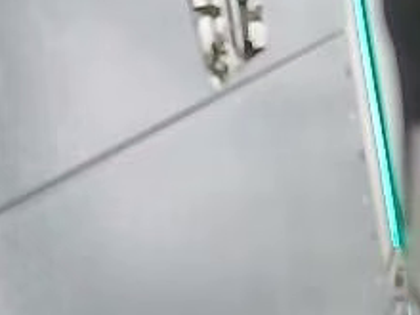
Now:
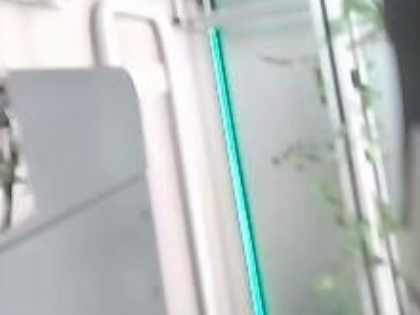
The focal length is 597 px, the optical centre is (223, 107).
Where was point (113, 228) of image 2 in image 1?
[327, 81]
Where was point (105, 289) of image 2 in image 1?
[326, 144]
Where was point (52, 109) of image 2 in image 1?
out of view
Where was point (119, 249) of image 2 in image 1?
[333, 104]
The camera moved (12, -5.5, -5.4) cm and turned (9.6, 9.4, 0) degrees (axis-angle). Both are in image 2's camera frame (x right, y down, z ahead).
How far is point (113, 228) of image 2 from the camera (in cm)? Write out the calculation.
In image 1: (327, 81)
Lens distortion: small
Without the rotation = (327, 81) rotated by (-9.6, -9.4, 0) degrees = (228, 181)
Disparity in x = 228 - 113 = 115 px
Pixels from centre = 228 - 223 = 5 px
Depth = (focal length × move right - pixels from centre × move ahead) / disparity = (597 × 12 - 5 × (-5.4)) / 115 = (7164 - (-27)) / 115 = 7191 / 115 = 62.5 cm
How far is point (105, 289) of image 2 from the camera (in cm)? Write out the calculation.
In image 1: (326, 144)
Lens distortion: small
Without the rotation = (326, 144) rotated by (-9.6, -9.4, 0) degrees = (228, 245)
Disparity in x = 228 - 105 = 123 px
Pixels from centre = 228 - 223 = 5 px
Depth = (focal length × move right - pixels from centre × move ahead) / disparity = (597 × 12 - 5 × (-5.4)) / 123 = (7164 - (-27)) / 123 = 7191 / 123 = 58.5 cm
